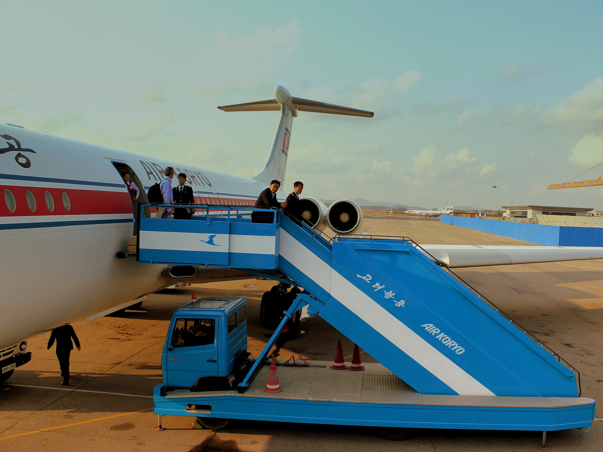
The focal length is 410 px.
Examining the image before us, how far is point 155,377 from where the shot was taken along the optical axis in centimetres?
909

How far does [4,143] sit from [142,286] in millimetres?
3882

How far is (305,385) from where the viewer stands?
7.19 meters

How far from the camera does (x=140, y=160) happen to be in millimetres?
9562

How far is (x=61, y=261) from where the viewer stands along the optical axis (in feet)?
21.2

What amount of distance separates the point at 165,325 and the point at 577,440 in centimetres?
1091

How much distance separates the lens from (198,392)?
6922 millimetres

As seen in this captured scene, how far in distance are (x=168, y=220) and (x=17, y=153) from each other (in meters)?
2.36

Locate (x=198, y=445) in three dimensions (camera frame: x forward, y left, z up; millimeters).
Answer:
(6457, 1609, -3434)

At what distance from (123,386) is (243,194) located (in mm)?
8655

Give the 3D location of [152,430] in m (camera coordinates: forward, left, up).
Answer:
(6.90, 2.50, -3.43)

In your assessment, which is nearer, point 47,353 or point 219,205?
point 219,205

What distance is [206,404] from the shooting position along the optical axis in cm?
667

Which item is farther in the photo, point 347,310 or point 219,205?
point 219,205

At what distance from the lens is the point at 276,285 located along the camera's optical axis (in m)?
13.3

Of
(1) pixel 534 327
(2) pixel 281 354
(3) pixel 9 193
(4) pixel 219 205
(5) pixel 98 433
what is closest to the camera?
(3) pixel 9 193

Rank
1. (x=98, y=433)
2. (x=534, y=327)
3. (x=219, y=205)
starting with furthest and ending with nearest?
(x=534, y=327) → (x=219, y=205) → (x=98, y=433)

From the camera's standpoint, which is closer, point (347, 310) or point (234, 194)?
point (347, 310)

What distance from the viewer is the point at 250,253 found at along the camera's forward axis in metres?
7.05

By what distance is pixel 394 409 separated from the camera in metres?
6.38

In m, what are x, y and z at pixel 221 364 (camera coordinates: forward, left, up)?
(6.88, 1.34, -2.31)

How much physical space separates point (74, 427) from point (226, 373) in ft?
8.81

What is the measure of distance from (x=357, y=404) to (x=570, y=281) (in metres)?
21.8
